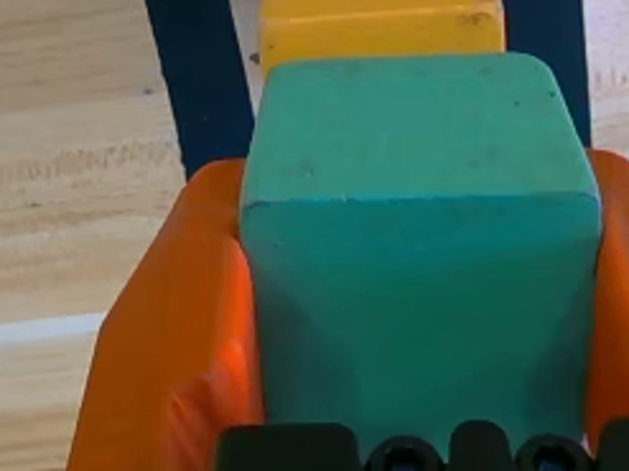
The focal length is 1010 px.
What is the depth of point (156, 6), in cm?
23.9
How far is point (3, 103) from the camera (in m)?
0.250
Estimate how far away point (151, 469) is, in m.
0.090
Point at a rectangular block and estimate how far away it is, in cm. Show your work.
Pixel: (421, 202)
Edges: (249, 261), (598, 244)
Apparent size = sqrt((598 - 249)^2 + (261 - 244)^2) = 349 px
True size: about 4.0 cm
Depth = focal length * true size / apparent size = 1010 * 4.0 / 349 = 11.6 cm
